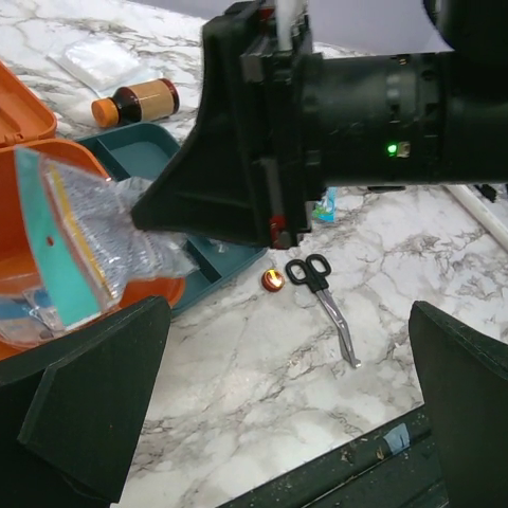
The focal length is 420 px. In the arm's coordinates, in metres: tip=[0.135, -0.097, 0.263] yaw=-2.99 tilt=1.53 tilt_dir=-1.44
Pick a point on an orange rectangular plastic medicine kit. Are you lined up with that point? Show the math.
Orange rectangular plastic medicine kit: pixel (4, 115)
Spot straight below the gripper: (163, 455)
Error right in the picture ≈ -0.187 m
Error up in the picture ≈ 0.220 m
Picture right, in the arm's axes = (cos(yaw), sin(yaw)) = (cos(-2.99), sin(-2.99)) = (-0.989, -0.151)
Picture up, in the arm's axes = (-sin(yaw), cos(yaw)) = (0.151, -0.989)
Move = error right × picture right + error up × picture up = -0.187 × (-0.989, -0.151) + 0.220 × (0.151, -0.989) = (0.218, -0.189) m
Goal = tip + move = (0.135, -0.097) + (0.218, -0.189) = (0.353, -0.286) m
Length of the move = √(0.218² + (-0.189)²) = 0.289 m
Lined up (within 0.02 m)? 0.289 ≥ 0.02, so no
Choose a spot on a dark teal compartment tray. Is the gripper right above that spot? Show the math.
Dark teal compartment tray: pixel (138, 148)
Spot straight below the gripper: (163, 455)
Error right in the picture ≈ -0.097 m
Error up in the picture ≈ 0.328 m
Picture right, in the arm's axes = (cos(yaw), sin(yaw)) = (cos(-2.99), sin(-2.99)) = (-0.989, -0.151)
Picture up, in the arm's axes = (-sin(yaw), cos(yaw)) = (0.151, -0.989)
Move = error right × picture right + error up × picture up = -0.097 × (-0.989, -0.151) + 0.328 × (0.151, -0.989) = (0.145, -0.310) m
Goal = tip + move = (0.135, -0.097) + (0.145, -0.310) = (0.280, -0.407) m
Length of the move = √(0.145² + (-0.310)²) = 0.342 m
Lined up (within 0.02 m)? 0.342 ≥ 0.02, so no
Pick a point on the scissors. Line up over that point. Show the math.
Scissors: pixel (312, 272)
Spot straight below the gripper: (163, 455)
Error right in the picture ≈ 0.133 m
Error up in the picture ≈ 0.214 m
Picture right, in the arm's axes = (cos(yaw), sin(yaw)) = (cos(-2.99), sin(-2.99)) = (-0.989, -0.151)
Picture up, in the arm's axes = (-sin(yaw), cos(yaw)) = (0.151, -0.989)
Move = error right × picture right + error up × picture up = 0.133 × (-0.989, -0.151) + 0.214 × (0.151, -0.989) = (-0.099, -0.232) m
Goal = tip + move = (0.135, -0.097) + (-0.099, -0.232) = (0.036, -0.329) m
Length of the move = √((-0.099)² + (-0.232)²) = 0.252 m
Lined up before moving (within 0.02 m)? 0.252 ≥ 0.02, so no
